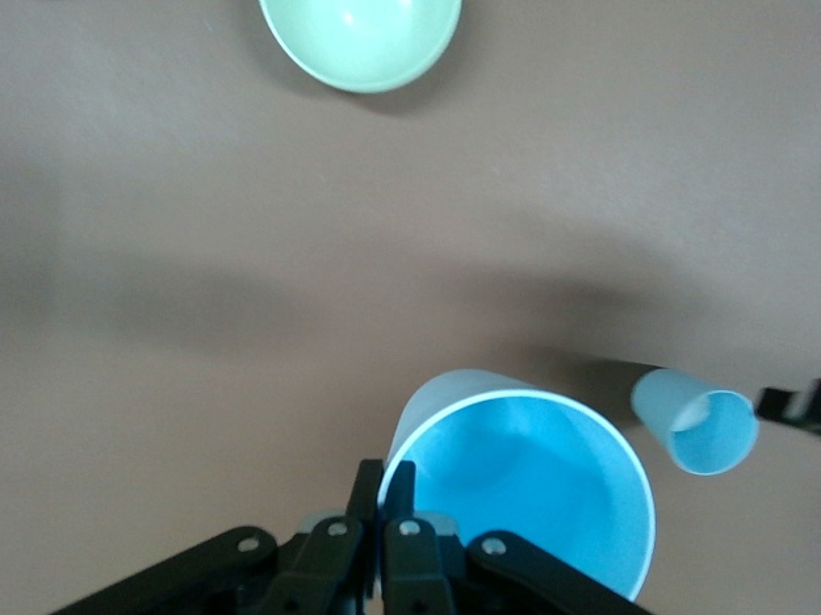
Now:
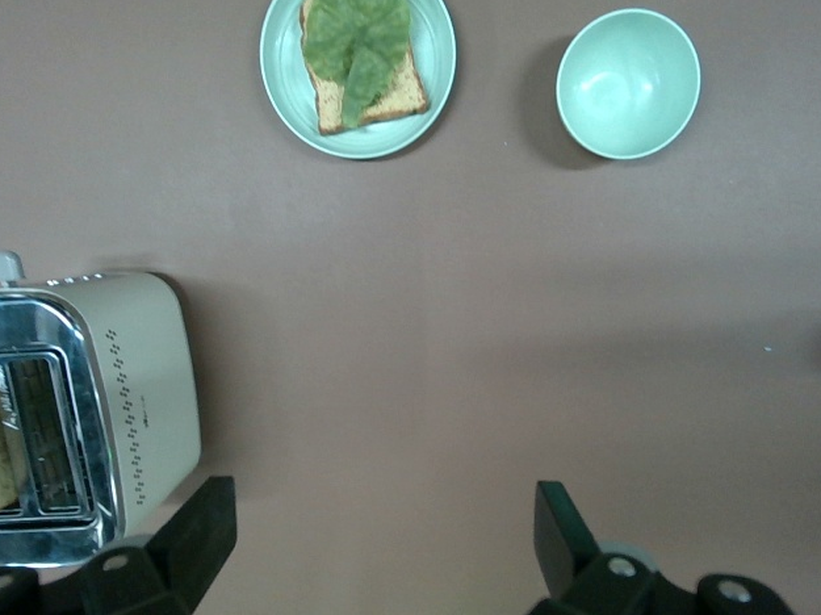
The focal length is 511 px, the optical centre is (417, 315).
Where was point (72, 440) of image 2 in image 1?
out of view
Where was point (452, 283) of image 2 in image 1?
[102, 204]
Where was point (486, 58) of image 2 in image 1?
out of view
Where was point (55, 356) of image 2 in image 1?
out of view
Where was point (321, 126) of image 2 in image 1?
out of view
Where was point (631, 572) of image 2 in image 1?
on the gripper
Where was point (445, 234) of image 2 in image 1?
[101, 132]
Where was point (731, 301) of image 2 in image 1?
[465, 319]
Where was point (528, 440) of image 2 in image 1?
[181, 436]
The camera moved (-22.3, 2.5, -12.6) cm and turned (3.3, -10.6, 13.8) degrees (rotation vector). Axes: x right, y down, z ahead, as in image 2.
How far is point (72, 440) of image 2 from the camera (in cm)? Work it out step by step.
In image 1: out of view, so can't triangulate
Estimated depth ~ 43.2 cm
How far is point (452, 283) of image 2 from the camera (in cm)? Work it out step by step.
In image 1: (102, 204)
Lens distortion: small
Corrected for the turn = (102, 204) rotated by (-3.3, 10.6, -13.8) degrees = (209, 303)
Disparity in x = 209 - 452 = -243 px
Pixels from centre = 209 - 417 = -208 px
Depth = (focal length * move right - pixels from centre * move ahead) / disparity = (511 * (-22.3) - (-208) * (-12.6)) / (-243) = (-11395.3 - 2620.8) / (-243) = -14016.1 / (-243) = 57.7 cm
